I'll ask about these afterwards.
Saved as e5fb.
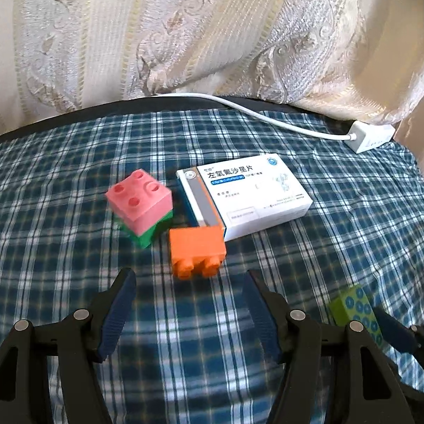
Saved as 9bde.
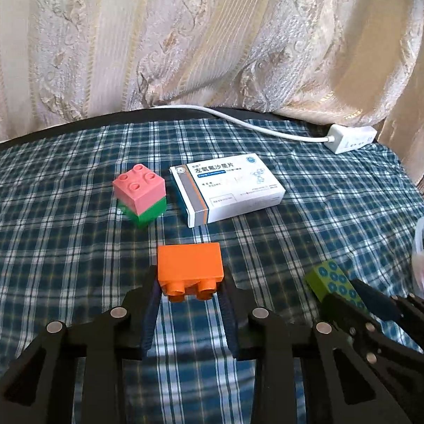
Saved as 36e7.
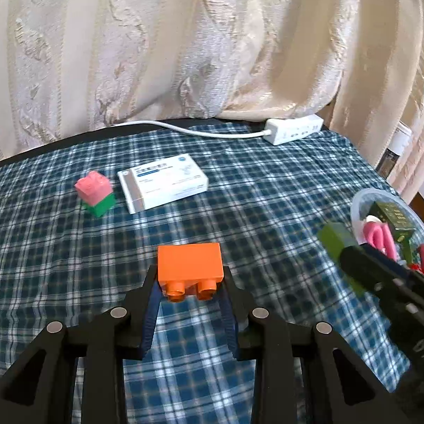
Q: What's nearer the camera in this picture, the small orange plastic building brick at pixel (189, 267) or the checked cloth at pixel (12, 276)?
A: the small orange plastic building brick
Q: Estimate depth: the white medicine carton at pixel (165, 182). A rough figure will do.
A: 10 inches
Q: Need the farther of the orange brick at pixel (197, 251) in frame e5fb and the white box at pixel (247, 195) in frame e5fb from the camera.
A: the white box
